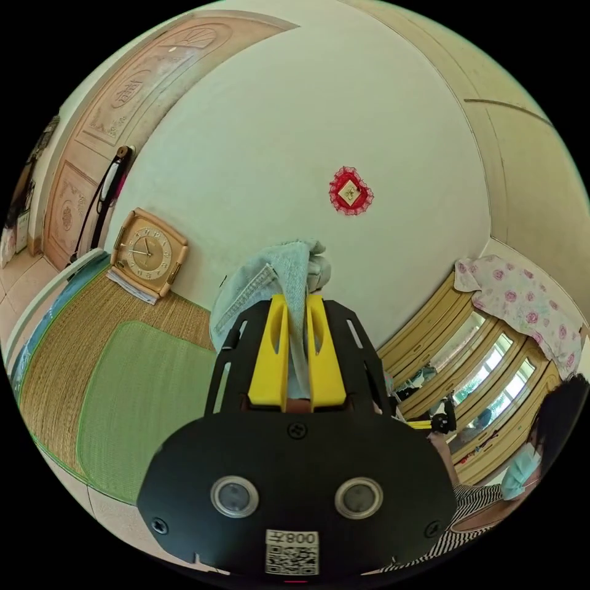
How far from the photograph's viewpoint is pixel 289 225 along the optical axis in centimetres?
93.8

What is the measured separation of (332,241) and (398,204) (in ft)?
1.99

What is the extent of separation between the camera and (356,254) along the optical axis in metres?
1.15

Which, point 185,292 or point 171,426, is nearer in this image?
point 171,426

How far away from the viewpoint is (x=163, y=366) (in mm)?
562

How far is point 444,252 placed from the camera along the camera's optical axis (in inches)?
55.37

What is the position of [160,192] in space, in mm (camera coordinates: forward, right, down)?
(629, -723, -565)

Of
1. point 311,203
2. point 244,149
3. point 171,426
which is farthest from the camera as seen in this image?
point 311,203

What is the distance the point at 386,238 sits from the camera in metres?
1.15

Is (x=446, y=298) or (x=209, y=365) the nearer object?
(x=209, y=365)

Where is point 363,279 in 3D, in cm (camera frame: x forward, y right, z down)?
(128.4, 51.2, -15.5)

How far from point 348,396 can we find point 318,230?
1052mm

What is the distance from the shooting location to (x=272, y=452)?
0.135ft

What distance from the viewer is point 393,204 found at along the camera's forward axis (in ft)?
3.33

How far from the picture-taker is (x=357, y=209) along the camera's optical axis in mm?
987

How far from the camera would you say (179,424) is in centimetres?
43.9

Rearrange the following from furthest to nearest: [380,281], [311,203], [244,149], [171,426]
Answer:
[380,281] > [311,203] > [244,149] > [171,426]

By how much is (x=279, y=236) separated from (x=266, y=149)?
50.1 centimetres

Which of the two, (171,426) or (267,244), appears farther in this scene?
(267,244)

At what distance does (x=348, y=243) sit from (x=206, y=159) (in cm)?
98.8

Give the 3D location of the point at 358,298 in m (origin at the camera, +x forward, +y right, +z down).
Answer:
(1.364, 0.499, -0.012)

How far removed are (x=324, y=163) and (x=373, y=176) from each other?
13.46 inches

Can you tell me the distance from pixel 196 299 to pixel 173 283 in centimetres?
20.6
